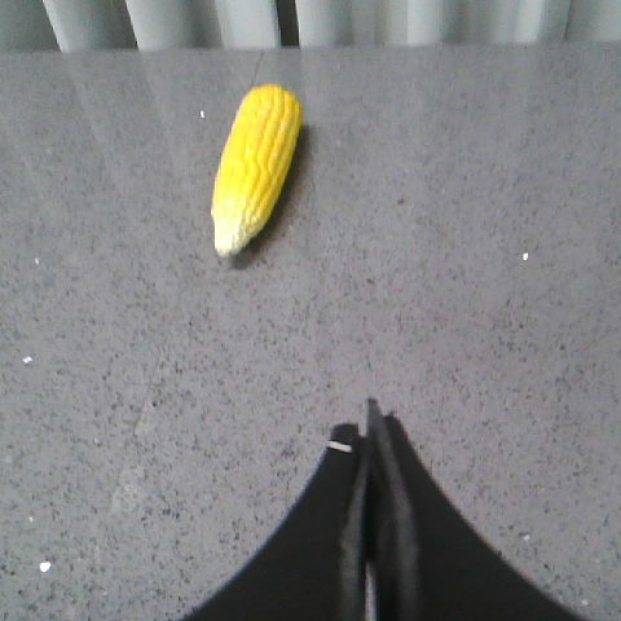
Q1. Shift needed to aim at the corn, excluding any forward motion?
A1. 7.8 centimeters to the left, 0.5 centimeters up.

Q2. How far must you still advance to be level with the corn?
A2. 36.0 centimeters.

